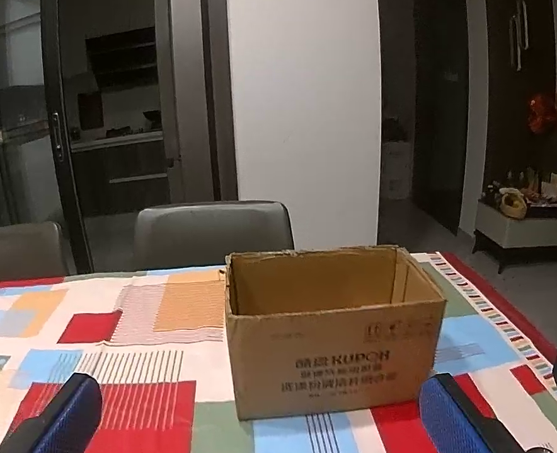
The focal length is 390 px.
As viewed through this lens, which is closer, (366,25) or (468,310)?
(468,310)

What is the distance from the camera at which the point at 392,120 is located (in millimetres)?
3643

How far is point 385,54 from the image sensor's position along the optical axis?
3419mm

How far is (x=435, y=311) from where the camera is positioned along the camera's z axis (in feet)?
1.239

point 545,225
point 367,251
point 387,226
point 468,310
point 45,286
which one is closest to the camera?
point 367,251

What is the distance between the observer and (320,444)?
0.379 metres

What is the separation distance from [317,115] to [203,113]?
46.2 cm

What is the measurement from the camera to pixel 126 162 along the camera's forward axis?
10.980ft

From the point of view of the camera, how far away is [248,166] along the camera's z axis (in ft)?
5.022

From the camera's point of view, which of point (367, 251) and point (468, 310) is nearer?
point (367, 251)

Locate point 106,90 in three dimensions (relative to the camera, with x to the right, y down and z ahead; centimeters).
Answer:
(-170.1, -141.0, 348.1)

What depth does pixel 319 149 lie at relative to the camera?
153.6 cm

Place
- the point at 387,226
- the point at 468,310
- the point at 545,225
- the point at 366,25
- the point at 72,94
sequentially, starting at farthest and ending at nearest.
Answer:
1. the point at 72,94
2. the point at 387,226
3. the point at 545,225
4. the point at 366,25
5. the point at 468,310

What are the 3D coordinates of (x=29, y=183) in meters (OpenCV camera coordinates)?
(-1.157, -0.228, 1.547)

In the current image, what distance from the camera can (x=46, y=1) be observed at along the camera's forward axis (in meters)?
1.254

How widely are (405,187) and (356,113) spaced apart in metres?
2.390

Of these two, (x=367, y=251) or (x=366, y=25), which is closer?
(x=367, y=251)

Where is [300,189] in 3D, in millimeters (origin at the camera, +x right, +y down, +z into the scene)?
(89, -151, 1584)

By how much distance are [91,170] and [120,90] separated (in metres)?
0.877

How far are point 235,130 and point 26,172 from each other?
1011 mm

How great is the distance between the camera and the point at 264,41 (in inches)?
53.88

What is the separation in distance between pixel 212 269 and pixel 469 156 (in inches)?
98.70

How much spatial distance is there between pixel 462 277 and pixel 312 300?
39.6cm
